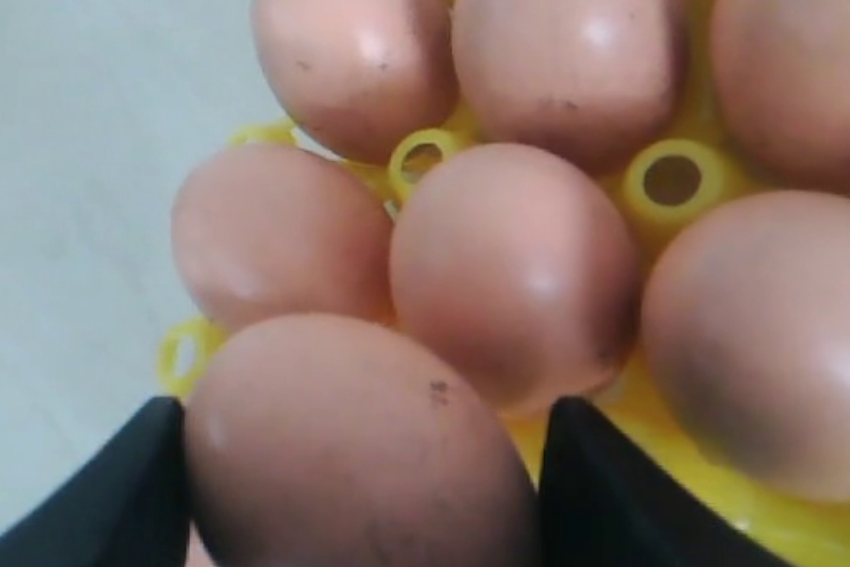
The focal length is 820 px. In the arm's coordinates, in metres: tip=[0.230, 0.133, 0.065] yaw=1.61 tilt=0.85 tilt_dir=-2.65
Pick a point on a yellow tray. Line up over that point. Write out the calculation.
Yellow tray: at (798, 542)
Going straight down, the gripper lands at: (370, 481)
Error right in the image ≈ 0.054 m
Error up in the image ≈ -0.006 m
Image right, in the arm's axes = (cos(yaw), sin(yaw)) = (cos(1.61), sin(1.61)) = (-0.039, 0.999)
Image up, in the arm's axes = (-sin(yaw), cos(yaw)) = (-0.999, -0.039)
Move = error right * image right + error up * image up = 0.054 * (-0.039, 0.999) + (-0.006) * (-0.999, -0.039) = (0.004, 0.054) m
New position = tip + move = (0.230, 0.133) + (0.004, 0.054) = (0.234, 0.187) m
Length of the move = sqrt(0.004^2 + 0.054^2) = 0.054 m
Lined up already (within 0.02 m)? 0.054 >= 0.02, so no
